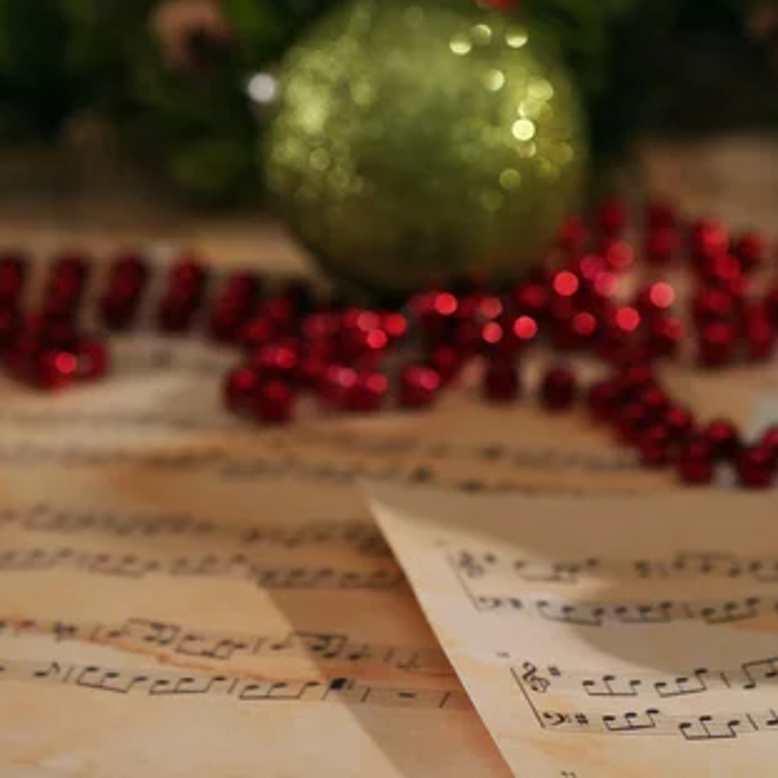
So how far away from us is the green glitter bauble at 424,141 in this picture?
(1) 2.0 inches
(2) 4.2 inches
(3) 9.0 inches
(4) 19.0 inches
4
